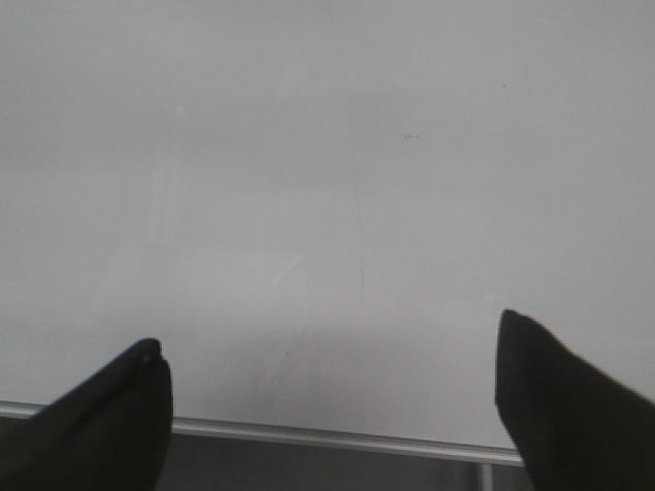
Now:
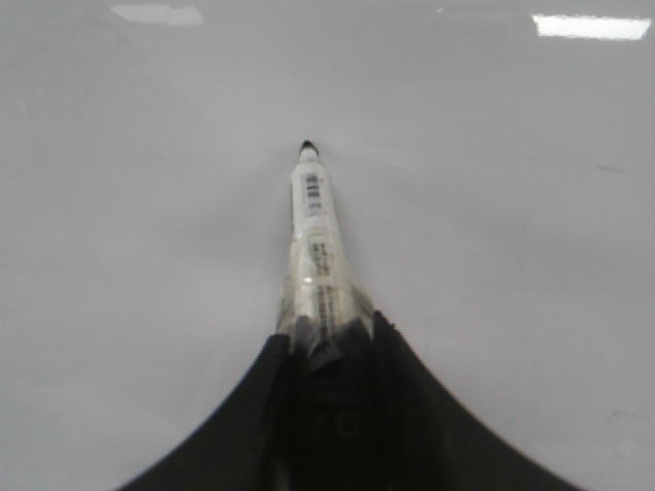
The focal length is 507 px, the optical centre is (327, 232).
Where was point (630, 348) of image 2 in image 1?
[409, 75]
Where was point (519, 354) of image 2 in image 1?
[335, 92]
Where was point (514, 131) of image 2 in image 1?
out of view
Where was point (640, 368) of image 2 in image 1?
[416, 92]
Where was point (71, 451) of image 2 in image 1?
out of view
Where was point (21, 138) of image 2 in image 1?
out of view
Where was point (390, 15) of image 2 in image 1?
out of view
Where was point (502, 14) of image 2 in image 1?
out of view
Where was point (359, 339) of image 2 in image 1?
on the gripper
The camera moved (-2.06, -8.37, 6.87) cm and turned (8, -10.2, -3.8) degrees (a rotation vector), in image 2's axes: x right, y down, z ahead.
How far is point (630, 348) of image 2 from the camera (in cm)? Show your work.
In image 1: (409, 75)
Lens distortion: small
With the camera's turn undone = (409, 75) rotated by (-8, 10.2, 3.8) degrees = (509, 153)
Disparity in y = 153 - 348 = -195 px
Pixels from centre = 153 - 232 = -79 px
Depth = (focal length · move down - pixels from centre · move ahead) / disparity = (507 · (-8.37) - (-79) · 6.87) / (-195) = (-4243.59 - (-542.73)) / (-195) = -3700.86 / (-195) = 19.0 cm
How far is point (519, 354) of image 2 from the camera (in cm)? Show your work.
In image 1: (335, 92)
Lens distortion: small
With the camera's turn undone = (335, 92) rotated by (-8, 10.2, 3.8) degrees = (432, 168)
Disparity in y = 168 - 354 = -186 px
Pixels from centre = 168 - 232 = -64 px
Depth = (focal length · move down - pixels from centre · move ahead) / disparity = (507 · (-8.37) - (-64) · 6.87) / (-186) = (-4243.59 - (-439.68)) / (-186) = -3803.91 / (-186) = 20.5 cm
